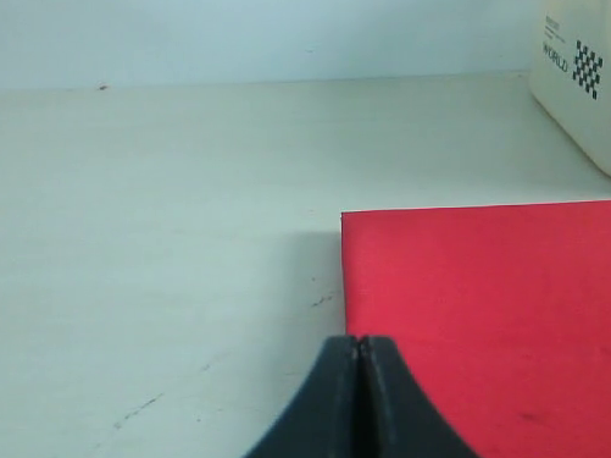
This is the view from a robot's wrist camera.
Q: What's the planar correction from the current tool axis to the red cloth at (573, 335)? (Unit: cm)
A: 12.1 centimeters right and 10.8 centimeters down
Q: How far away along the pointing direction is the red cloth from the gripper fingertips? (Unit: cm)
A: around 19.5 centimeters
